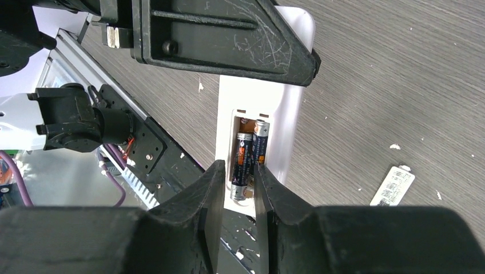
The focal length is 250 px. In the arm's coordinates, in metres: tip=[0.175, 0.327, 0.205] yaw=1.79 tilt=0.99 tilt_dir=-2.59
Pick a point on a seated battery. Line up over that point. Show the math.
Seated battery: pixel (242, 149)
Spot straight below the gripper: (240, 165)
Offset right in the image ≈ 0.003 m
Offset up in the image ≈ 0.010 m
Image right, in the arm's axes = (cos(yaw), sin(yaw)) = (cos(1.79), sin(1.79)) = (-0.217, 0.976)
Image up, in the arm's axes = (-sin(yaw), cos(yaw)) = (-0.976, -0.217)
Move = offset right × image right + offset up × image up = 0.003 × (-0.217, 0.976) + 0.010 × (-0.976, -0.217) = (-0.010, 0.001) m
Target = tip + move = (0.175, 0.327) + (-0.010, 0.001) = (0.165, 0.328) m
Length of the move = √((-0.010)² + 0.001²) = 0.010 m
Lined up before the move (within 0.02 m)? 0.010 < 0.02, so yes
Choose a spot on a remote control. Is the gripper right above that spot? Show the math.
Remote control: pixel (290, 123)
Spot straight below the gripper: (240, 165)
Offset right in the image ≈ 0.031 m
Offset up in the image ≈ 0.025 m
Image right, in the arm's axes = (cos(yaw), sin(yaw)) = (cos(1.79), sin(1.79)) = (-0.217, 0.976)
Image up, in the arm's axes = (-sin(yaw), cos(yaw)) = (-0.976, -0.217)
Move = offset right × image right + offset up × image up = 0.031 × (-0.217, 0.976) + 0.025 × (-0.976, -0.217) = (-0.031, 0.025) m
Target = tip + move = (0.175, 0.327) + (-0.031, 0.025) = (0.144, 0.352) m
Length of the move = √((-0.031)² + 0.025²) = 0.040 m
Lined up (within 0.02 m)? 0.040 ≥ 0.02, so no
